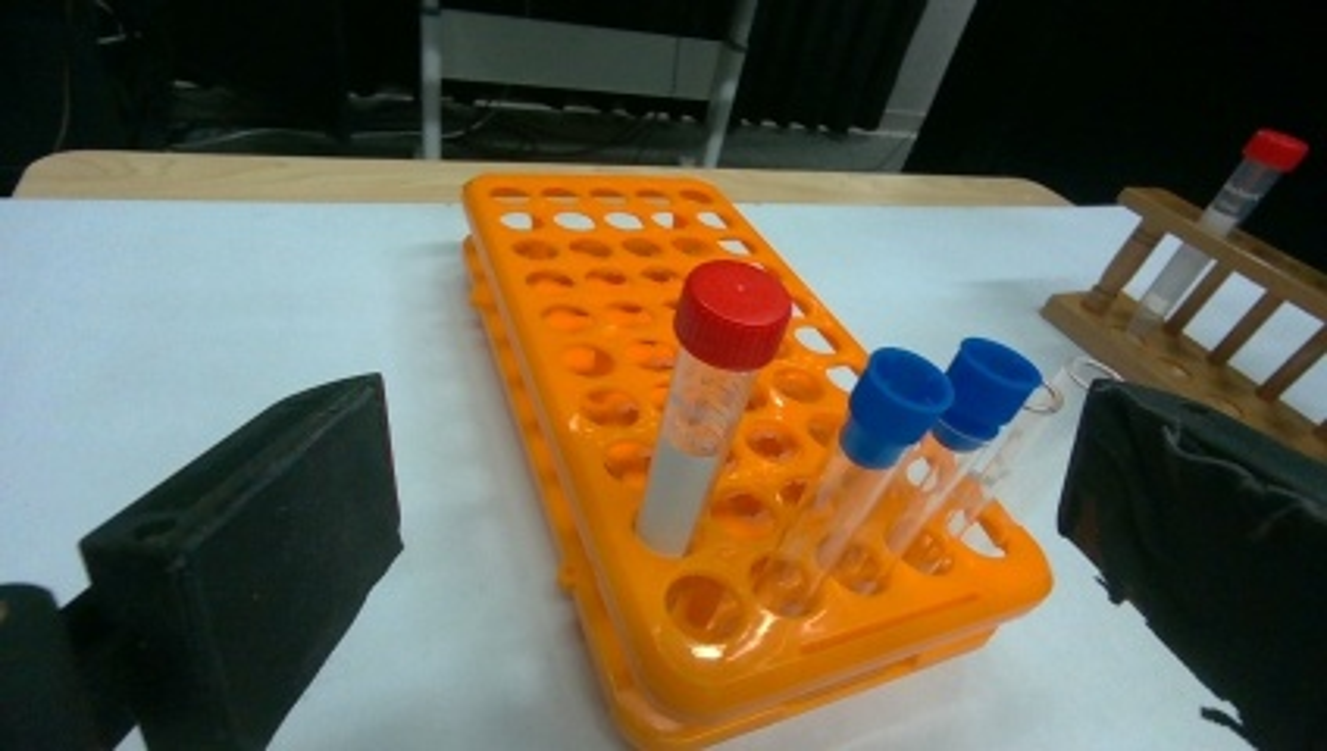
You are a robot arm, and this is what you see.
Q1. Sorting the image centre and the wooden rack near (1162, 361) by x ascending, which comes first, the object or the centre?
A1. the centre

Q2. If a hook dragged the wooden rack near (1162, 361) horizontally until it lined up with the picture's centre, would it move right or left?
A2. left

